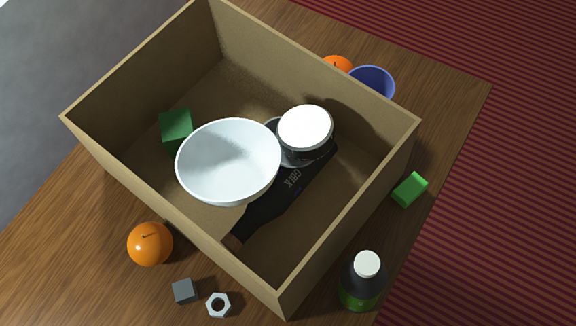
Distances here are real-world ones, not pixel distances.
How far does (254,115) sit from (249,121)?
0.161 metres

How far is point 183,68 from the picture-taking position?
864 millimetres

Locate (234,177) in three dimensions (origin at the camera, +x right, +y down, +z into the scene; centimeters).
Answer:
(-7.7, 2.1, 73.2)

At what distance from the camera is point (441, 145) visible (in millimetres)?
842

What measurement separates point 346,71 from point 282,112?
13.2 centimetres

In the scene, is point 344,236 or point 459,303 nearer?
point 344,236

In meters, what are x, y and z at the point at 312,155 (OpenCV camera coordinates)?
(0.035, -0.011, 0.728)

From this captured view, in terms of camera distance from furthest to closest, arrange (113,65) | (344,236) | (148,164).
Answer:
1. (113,65)
2. (148,164)
3. (344,236)

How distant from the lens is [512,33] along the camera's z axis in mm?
1884

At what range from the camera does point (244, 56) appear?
2.887 ft

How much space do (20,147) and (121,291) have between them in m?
0.405

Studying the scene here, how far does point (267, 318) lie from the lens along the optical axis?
0.734m

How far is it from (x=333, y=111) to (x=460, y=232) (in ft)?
3.043

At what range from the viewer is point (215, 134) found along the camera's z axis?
0.740 m

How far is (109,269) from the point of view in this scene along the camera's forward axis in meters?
0.779

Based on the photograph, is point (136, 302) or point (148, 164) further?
point (148, 164)

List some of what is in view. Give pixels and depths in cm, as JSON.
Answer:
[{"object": "nut", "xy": [212, 302], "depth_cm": 73.6}, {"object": "cube", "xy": [185, 291], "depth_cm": 72.9}, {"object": "can", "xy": [306, 132], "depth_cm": 73.0}, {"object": "block", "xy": [176, 128], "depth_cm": 81.2}]

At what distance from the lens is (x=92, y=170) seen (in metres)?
0.857
